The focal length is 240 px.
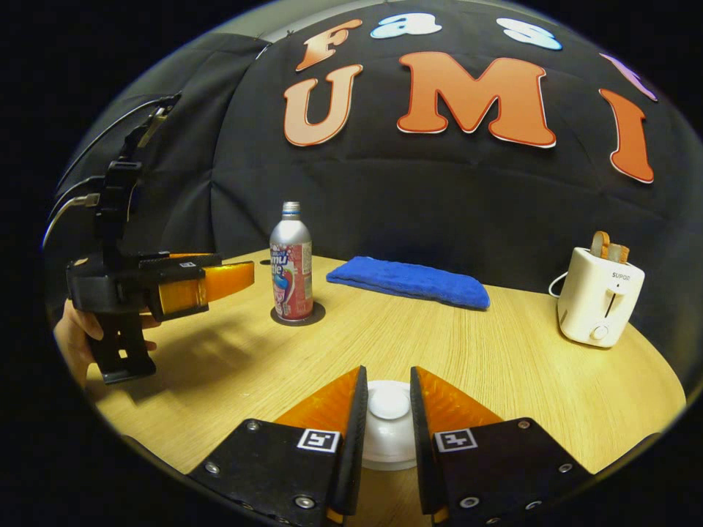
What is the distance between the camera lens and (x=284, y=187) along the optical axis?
29.85 inches

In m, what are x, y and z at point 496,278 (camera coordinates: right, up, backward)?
(0.366, -0.042, -0.511)

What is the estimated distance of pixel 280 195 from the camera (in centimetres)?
78.3

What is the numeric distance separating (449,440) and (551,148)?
1.960ft

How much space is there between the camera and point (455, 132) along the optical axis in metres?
0.430

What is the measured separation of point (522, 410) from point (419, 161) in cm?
58.9

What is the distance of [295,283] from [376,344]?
6.35 inches

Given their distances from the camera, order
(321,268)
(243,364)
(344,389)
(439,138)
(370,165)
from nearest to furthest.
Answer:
(344,389)
(243,364)
(439,138)
(370,165)
(321,268)

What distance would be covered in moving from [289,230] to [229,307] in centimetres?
23.0

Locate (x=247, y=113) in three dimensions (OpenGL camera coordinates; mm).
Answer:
(-448, 675, -690)

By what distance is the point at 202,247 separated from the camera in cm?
84.0

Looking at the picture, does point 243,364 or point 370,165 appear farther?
point 370,165

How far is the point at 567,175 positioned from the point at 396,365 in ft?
1.837

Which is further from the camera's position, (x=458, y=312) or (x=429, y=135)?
(x=429, y=135)

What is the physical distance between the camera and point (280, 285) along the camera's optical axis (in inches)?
14.14

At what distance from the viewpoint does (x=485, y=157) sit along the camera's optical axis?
0.417 meters

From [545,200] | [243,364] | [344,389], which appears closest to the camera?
[344,389]

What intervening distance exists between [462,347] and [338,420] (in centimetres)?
27.6

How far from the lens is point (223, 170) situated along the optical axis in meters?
0.810

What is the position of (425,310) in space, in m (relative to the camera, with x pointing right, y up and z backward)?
(0.139, -0.102, -0.419)

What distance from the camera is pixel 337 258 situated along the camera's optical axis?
0.753 meters

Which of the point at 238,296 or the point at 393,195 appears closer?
the point at 238,296

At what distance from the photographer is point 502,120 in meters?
0.350
